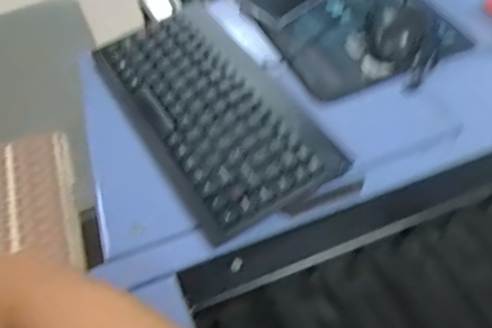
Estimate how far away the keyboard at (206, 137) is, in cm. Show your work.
Edge pixels: (156, 24), (280, 208)
True size ≈ 22.8 cm
Size in pixels = √((280 - 156)² + (208 - 24)²) = 222 px
Focal length ≈ 520 px
Distance from the camera = focal length × true size / size in pixels = 520 × 22.8 / 222 = 53.4 cm
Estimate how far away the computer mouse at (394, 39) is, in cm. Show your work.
Edge pixels: (410, 6), (380, 60)
True size ≈ 7.1 cm
Size in pixels = √((410 - 380)² + (60 - 6)²) = 62 px
Distance from the camera = focal length × true size / size in pixels = 520 × 7.1 / 62 = 59.5 cm
